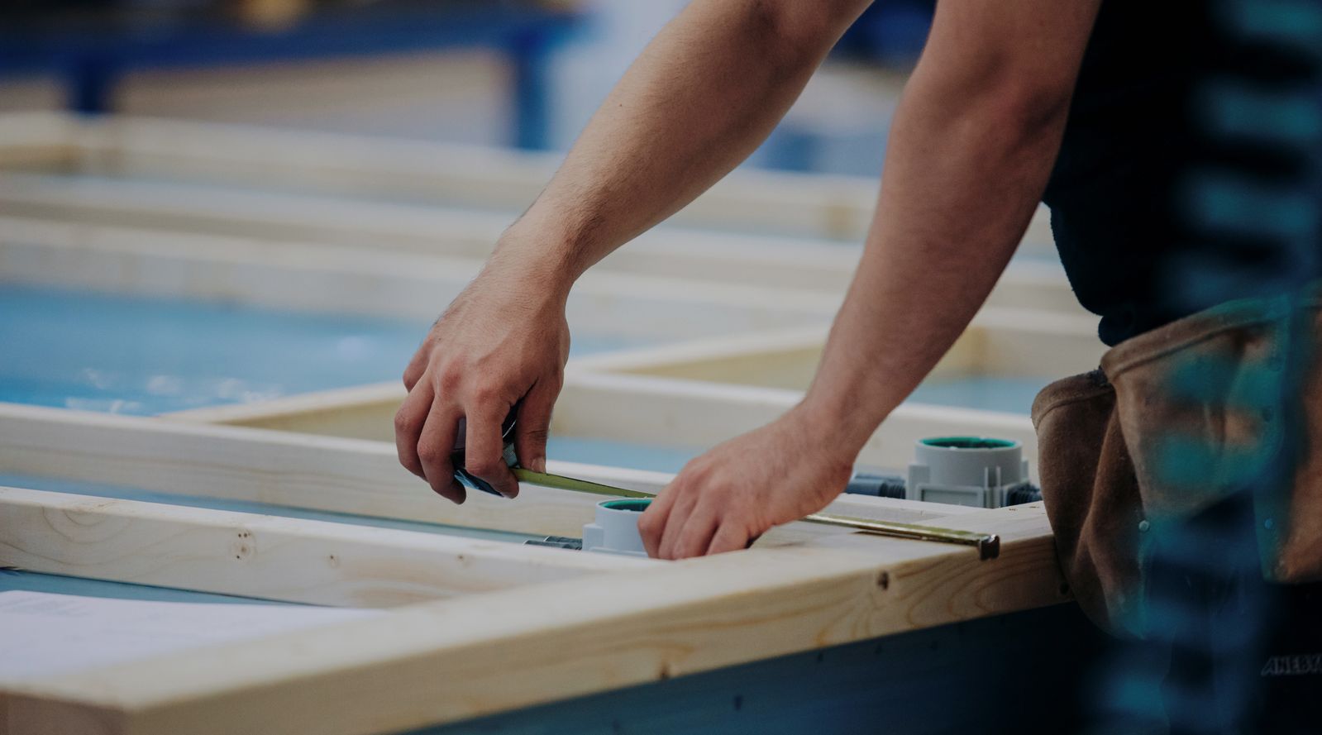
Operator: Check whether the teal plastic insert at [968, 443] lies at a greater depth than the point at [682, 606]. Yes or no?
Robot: yes
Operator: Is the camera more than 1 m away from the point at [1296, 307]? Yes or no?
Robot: yes
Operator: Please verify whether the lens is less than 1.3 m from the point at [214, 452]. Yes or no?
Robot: no
